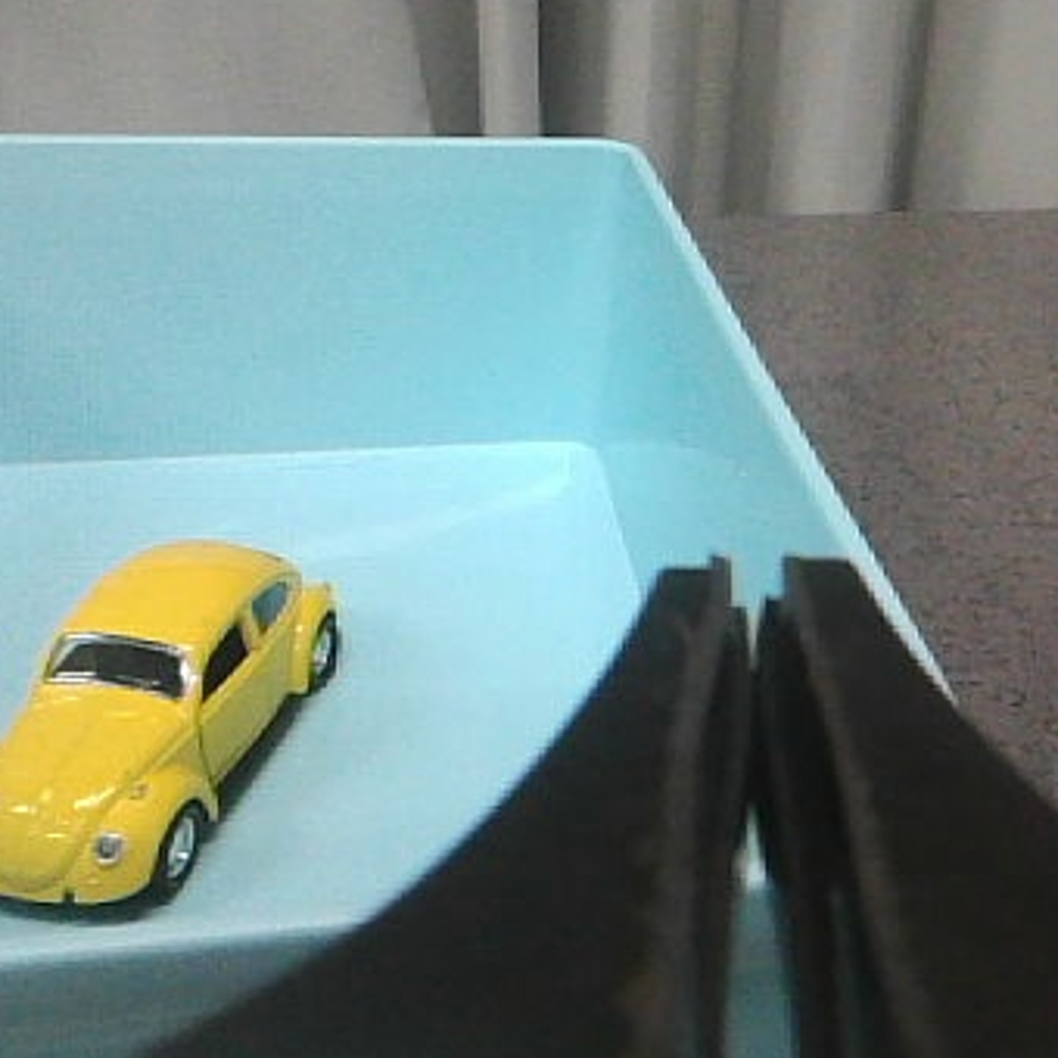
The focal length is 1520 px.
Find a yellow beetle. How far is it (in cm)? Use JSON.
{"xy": [88, 810], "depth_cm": 28.2}
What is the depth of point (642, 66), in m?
0.696
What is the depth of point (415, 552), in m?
0.416
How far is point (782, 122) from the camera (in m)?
0.745
